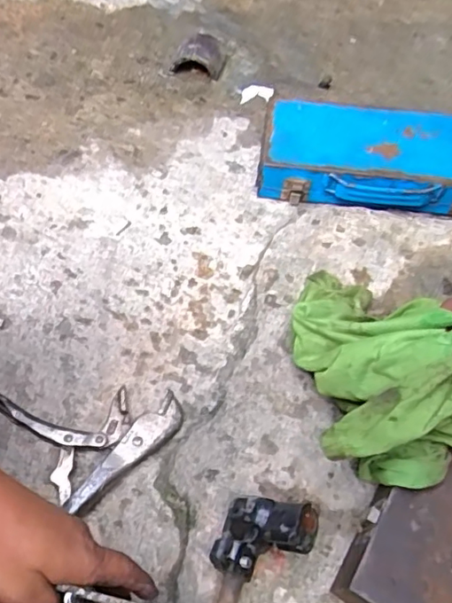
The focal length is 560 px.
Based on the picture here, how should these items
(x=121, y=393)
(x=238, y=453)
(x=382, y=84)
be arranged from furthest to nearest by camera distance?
(x=382, y=84)
(x=121, y=393)
(x=238, y=453)

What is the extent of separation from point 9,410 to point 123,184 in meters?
0.362

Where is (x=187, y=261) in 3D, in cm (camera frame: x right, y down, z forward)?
(-4.9, -4.8, 69.8)

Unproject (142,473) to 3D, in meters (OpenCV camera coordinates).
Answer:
(-0.082, 0.168, 0.533)

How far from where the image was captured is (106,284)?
0.665 metres

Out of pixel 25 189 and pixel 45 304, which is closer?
pixel 45 304

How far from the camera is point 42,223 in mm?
719

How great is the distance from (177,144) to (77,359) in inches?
14.96

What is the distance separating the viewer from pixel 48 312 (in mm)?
636

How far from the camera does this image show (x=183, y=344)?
62.4 centimetres

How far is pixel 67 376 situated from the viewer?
59.0 cm

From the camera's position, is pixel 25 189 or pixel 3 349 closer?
pixel 3 349

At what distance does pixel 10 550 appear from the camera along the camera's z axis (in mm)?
314

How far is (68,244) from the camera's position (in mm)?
701

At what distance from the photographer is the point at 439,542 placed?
1.437ft

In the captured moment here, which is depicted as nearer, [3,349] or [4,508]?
[4,508]

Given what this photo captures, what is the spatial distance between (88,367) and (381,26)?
2.842 ft

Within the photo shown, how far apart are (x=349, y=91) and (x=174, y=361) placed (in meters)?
0.593

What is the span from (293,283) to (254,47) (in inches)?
21.62

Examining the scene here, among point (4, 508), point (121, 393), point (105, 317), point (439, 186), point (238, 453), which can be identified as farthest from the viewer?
point (439, 186)

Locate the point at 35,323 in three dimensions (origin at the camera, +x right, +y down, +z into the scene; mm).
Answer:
(-218, 25, 626)

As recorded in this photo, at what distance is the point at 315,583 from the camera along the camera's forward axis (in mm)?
454

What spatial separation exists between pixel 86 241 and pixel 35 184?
12.9cm
